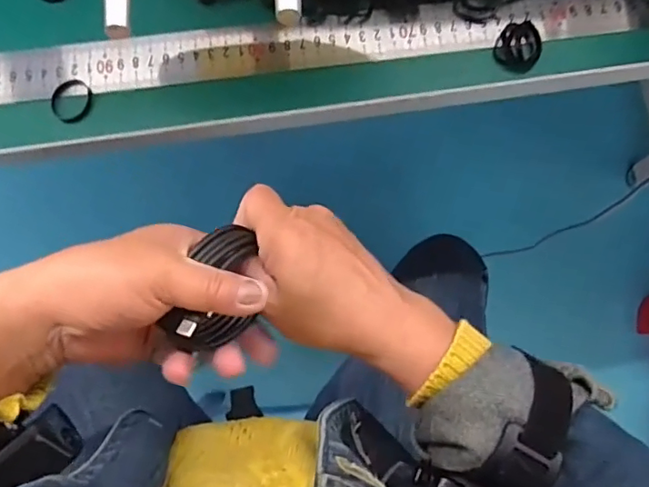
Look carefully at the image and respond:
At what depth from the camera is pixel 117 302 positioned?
0.756ft

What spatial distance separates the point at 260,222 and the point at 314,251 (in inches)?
1.33

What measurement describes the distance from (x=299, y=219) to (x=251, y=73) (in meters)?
0.135

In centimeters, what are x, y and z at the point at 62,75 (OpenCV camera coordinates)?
(-17.1, -10.9, 35.2)

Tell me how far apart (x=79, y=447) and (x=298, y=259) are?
14.1 cm

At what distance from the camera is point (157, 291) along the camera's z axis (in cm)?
23.6

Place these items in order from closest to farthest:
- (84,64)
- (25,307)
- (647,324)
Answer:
1. (25,307)
2. (84,64)
3. (647,324)

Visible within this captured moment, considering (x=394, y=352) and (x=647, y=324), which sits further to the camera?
(x=647, y=324)

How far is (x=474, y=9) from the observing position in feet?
1.190

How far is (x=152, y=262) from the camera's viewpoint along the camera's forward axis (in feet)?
0.780

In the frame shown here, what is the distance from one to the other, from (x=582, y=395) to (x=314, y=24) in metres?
0.277

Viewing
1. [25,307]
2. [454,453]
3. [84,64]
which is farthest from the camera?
[84,64]

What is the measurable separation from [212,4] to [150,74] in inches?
2.50

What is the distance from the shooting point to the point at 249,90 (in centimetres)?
36.7

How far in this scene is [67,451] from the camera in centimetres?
25.4

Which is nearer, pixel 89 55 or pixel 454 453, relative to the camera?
pixel 454 453

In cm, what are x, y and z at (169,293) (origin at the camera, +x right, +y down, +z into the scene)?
(-6.9, 2.2, 23.8)

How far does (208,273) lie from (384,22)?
8.63 inches

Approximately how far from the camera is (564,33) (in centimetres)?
36.1

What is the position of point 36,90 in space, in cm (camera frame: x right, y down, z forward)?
(-18.7, -9.9, 35.1)

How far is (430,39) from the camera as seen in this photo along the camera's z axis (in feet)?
1.169

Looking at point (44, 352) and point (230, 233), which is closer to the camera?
point (44, 352)

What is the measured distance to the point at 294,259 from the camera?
26.4 cm
